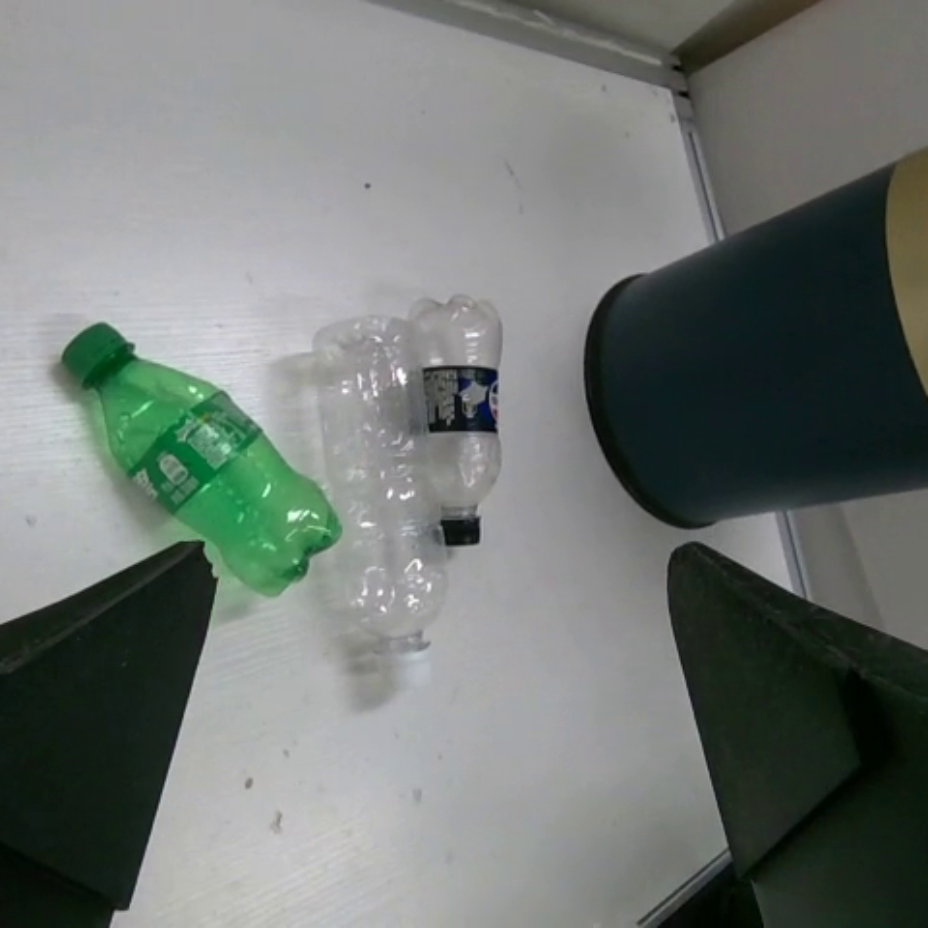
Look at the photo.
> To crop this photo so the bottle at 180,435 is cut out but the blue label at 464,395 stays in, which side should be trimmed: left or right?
left
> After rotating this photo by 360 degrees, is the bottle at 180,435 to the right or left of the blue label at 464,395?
left
